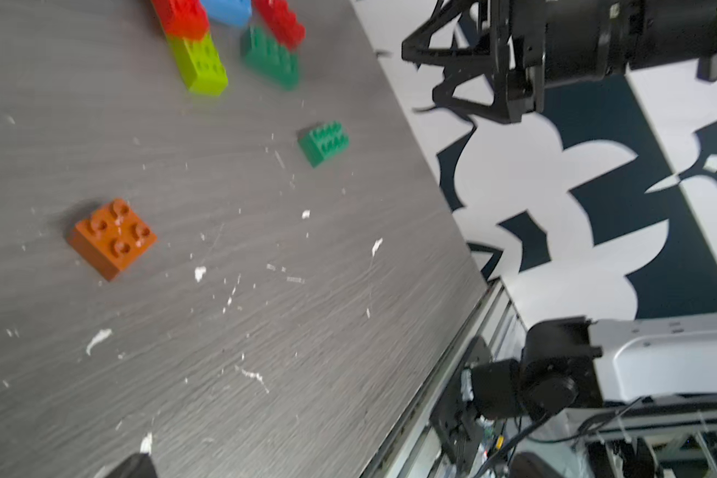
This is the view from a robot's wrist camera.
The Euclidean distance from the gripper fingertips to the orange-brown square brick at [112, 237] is 18 cm.
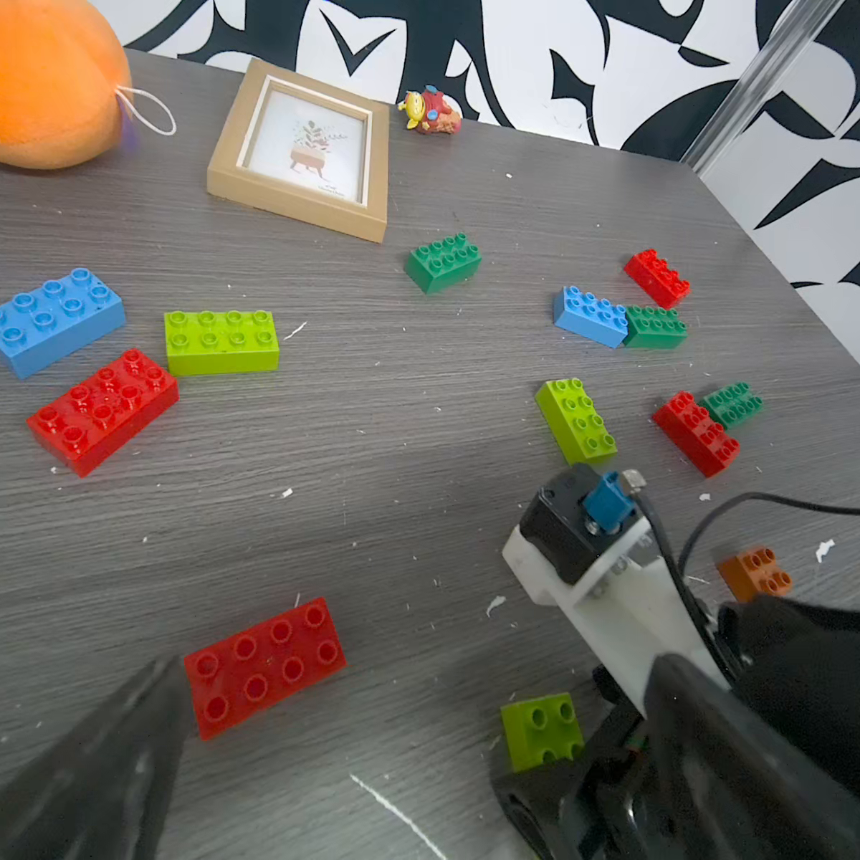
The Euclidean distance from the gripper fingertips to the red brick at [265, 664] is 14 cm.
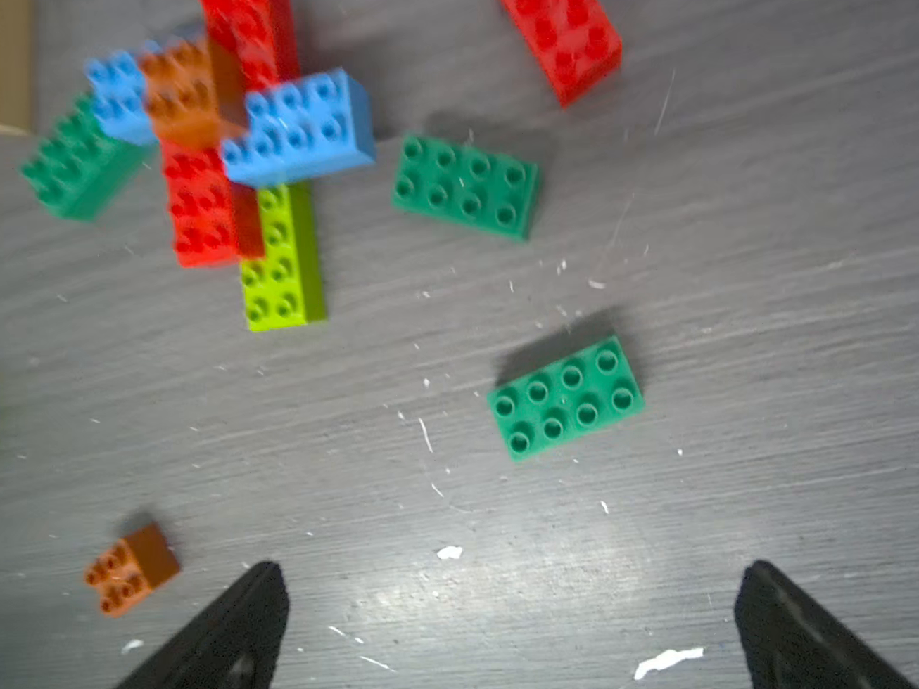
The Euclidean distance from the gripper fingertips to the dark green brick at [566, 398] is 11 cm.
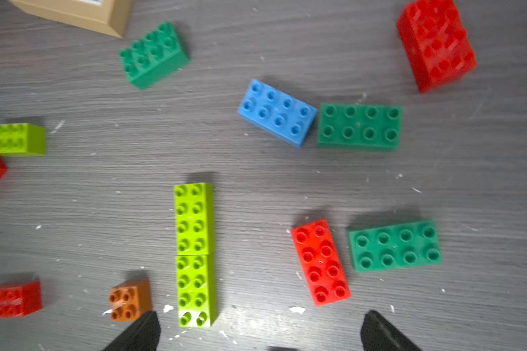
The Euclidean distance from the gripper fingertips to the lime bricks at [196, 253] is 13 cm.
